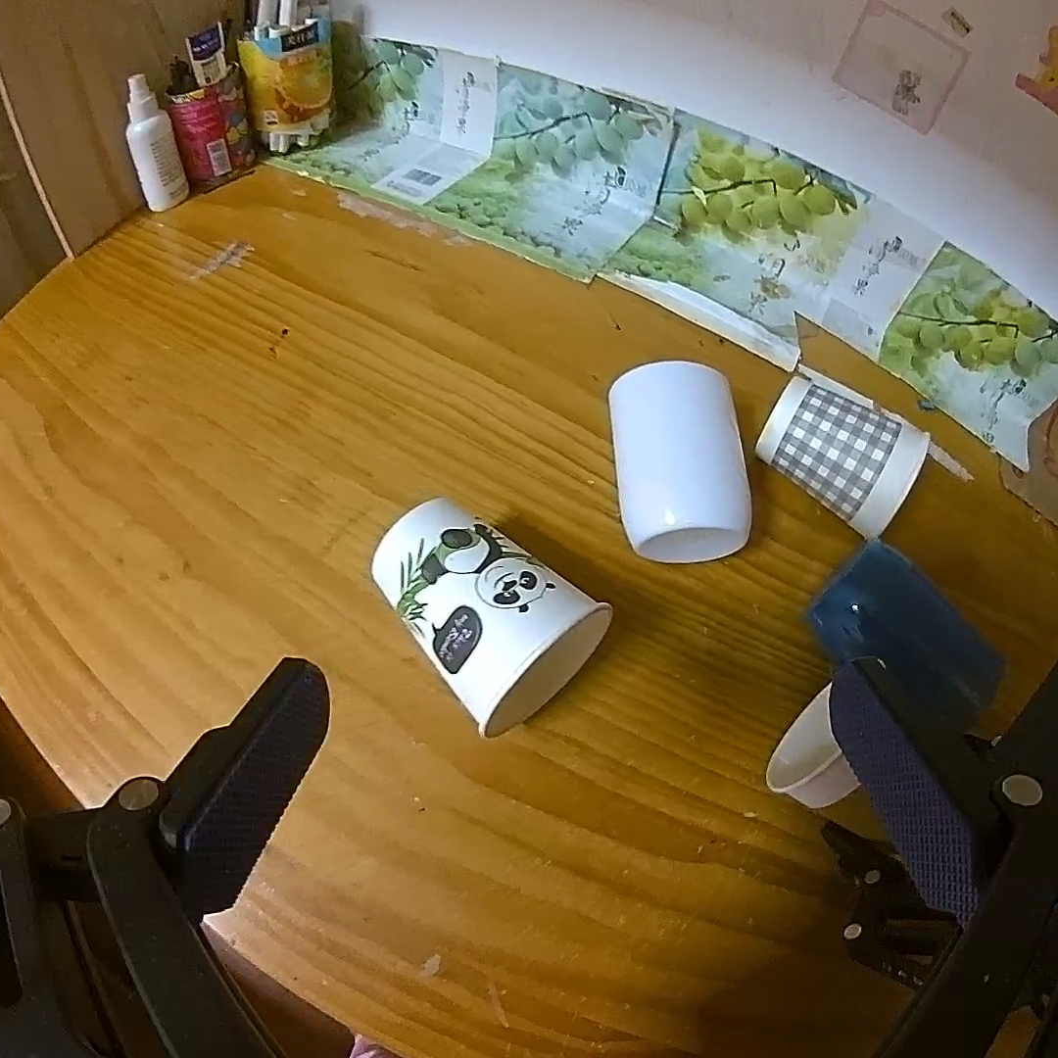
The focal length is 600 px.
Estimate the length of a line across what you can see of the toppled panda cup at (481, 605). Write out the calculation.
Physical size ≈ 5.9 cm
Opposite edges: (420, 648), (542, 563)
Apparent size = √((542 - 420)² + (648 - 563)²) = 149 px
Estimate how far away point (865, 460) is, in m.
0.28
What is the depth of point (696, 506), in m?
0.26
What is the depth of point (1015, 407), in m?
0.39
